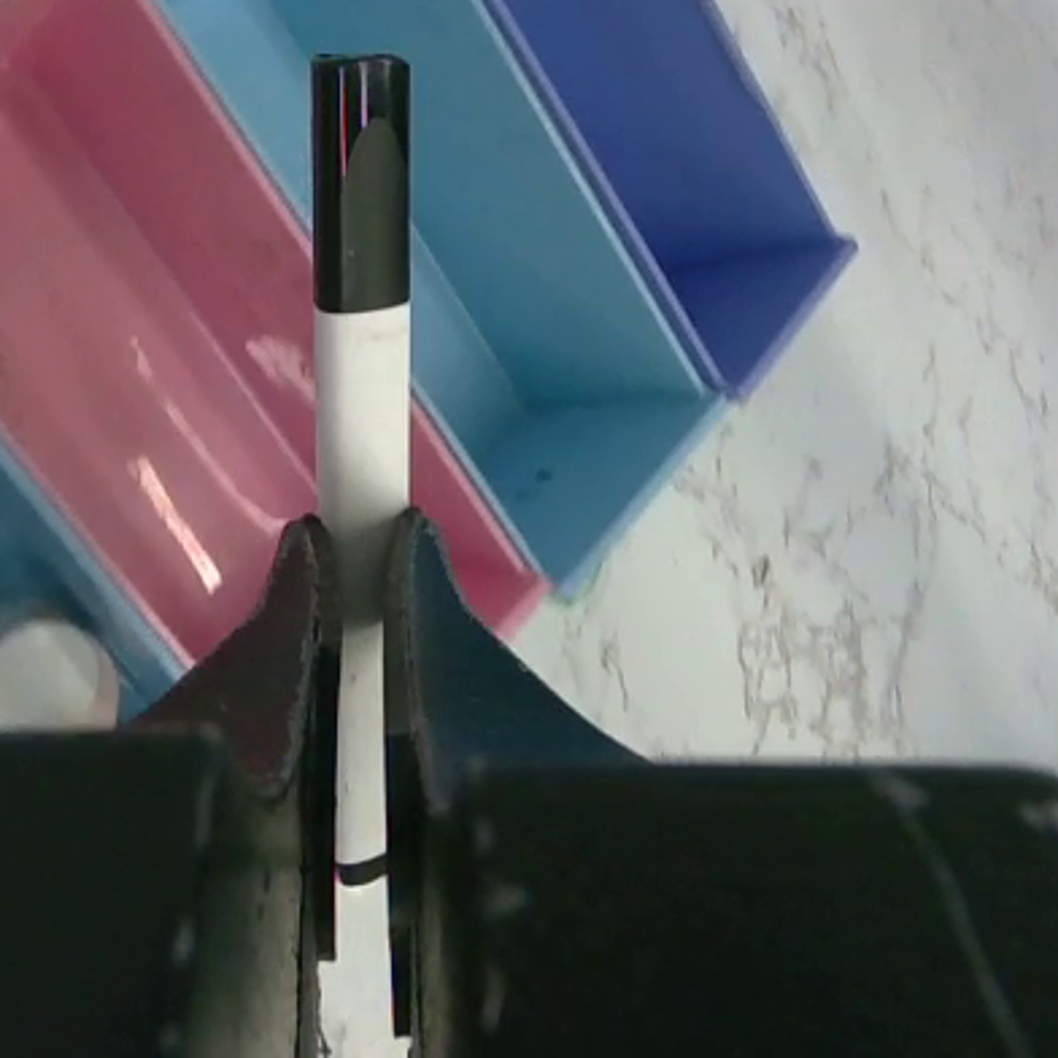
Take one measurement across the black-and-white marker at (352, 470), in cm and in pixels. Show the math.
Actual size ~ 1.2 cm
Edge pixels: (319, 470), (408, 470)
Apparent size = 408 - 319 = 89 px
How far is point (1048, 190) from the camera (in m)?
0.513
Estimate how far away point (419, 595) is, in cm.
11.3
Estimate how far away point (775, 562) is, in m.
0.396
